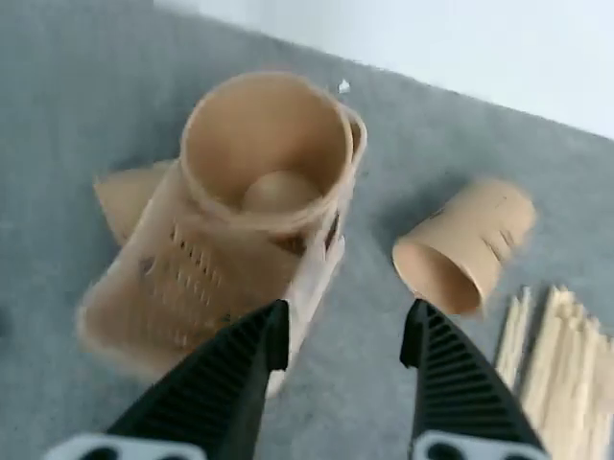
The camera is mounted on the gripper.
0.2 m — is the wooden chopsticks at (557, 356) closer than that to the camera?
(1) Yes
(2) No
(2)
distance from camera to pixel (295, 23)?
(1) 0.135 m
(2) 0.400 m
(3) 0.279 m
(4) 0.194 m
(2)
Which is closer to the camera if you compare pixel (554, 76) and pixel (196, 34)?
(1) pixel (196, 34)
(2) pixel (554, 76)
(2)
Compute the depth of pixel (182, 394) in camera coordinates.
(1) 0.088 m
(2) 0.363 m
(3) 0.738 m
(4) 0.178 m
(1)
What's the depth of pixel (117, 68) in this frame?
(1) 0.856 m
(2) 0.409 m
(2)
